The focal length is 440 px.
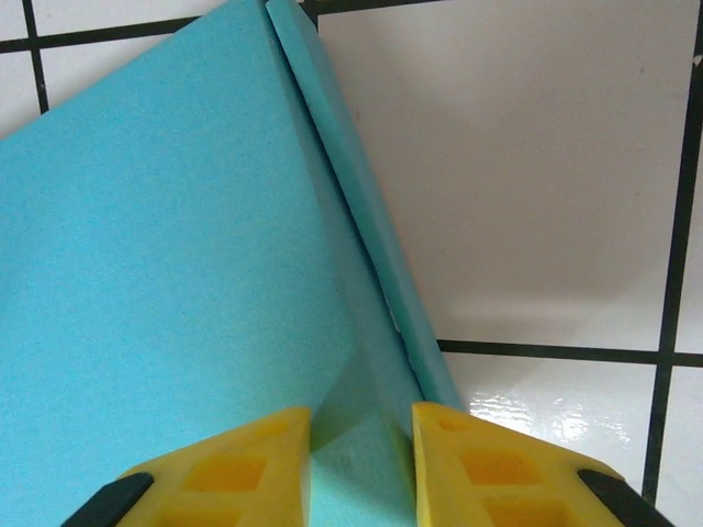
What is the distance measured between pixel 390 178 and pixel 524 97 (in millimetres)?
42

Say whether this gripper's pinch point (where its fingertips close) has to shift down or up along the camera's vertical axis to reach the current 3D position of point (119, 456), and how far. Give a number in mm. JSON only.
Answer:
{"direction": "down", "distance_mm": 20}

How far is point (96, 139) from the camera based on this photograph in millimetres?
120

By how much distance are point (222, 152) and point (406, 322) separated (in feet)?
0.20

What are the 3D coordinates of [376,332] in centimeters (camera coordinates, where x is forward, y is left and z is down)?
(9.8, -0.6, 1.4)

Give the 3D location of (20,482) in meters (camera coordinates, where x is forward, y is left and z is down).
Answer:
(0.146, 0.112, 0.073)

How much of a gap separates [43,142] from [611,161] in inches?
6.51

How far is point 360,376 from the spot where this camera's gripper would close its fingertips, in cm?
1.2

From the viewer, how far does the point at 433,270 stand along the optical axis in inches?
5.14

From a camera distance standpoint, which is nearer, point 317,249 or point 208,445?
point 208,445

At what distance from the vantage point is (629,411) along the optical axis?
125mm

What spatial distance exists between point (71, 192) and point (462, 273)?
0.383ft

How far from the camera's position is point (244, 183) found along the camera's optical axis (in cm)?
10.0

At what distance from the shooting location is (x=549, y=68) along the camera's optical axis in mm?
113

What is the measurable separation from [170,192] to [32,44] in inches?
3.71

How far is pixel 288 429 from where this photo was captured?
0.256 ft

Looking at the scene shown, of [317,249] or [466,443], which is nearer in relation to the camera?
[466,443]

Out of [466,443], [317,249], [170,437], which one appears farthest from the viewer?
[170,437]

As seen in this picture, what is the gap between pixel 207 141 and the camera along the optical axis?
0.10m

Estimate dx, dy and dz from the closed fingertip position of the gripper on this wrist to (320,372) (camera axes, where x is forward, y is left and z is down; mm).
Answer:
(2, 9, -11)

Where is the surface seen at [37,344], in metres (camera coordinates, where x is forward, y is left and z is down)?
(0.135, 0.099, 0.024)

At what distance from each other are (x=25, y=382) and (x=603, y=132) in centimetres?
18.9

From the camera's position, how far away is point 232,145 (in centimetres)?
10.0

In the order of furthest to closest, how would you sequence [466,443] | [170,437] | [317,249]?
[170,437] → [317,249] → [466,443]

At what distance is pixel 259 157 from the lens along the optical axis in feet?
0.32

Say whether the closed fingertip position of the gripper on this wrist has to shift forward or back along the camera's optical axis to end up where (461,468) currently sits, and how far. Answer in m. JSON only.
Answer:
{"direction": "back", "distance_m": 0.028}
